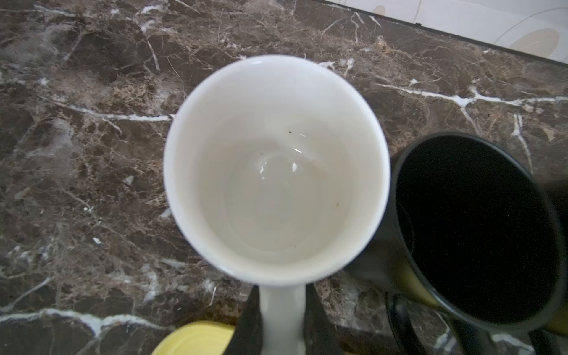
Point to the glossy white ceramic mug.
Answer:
(274,172)

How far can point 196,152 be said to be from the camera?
8.0 cm

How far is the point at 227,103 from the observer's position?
0.278ft

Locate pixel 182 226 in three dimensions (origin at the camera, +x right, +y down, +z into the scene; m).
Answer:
(-0.031, 0.015, 0.061)

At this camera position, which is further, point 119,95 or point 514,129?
point 514,129

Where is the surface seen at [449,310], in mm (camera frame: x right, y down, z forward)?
(64, 49, 77)

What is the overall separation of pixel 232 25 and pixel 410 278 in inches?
11.15

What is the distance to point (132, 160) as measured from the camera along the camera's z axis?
0.182m

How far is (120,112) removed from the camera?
7.66 inches

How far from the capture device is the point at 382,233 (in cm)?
9.2

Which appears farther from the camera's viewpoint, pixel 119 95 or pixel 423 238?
pixel 119 95

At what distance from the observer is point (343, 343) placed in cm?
15.2

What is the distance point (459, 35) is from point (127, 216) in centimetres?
46.7

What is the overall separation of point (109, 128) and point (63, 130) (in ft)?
0.133

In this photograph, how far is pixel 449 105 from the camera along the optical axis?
228 millimetres

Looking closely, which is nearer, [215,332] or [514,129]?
[215,332]

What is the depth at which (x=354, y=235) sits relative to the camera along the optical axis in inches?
2.72

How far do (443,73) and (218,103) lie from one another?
28.7 cm
